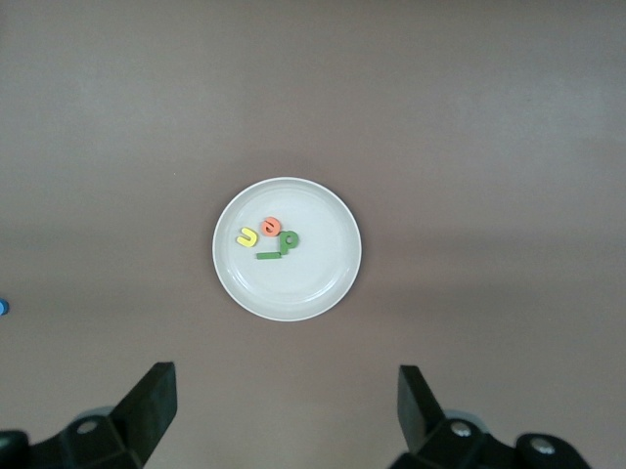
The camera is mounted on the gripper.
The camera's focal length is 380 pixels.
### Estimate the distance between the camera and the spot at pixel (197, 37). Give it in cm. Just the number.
47.6

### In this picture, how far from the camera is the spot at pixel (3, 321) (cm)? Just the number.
54.6

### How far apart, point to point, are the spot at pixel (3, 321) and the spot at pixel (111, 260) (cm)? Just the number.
19.0

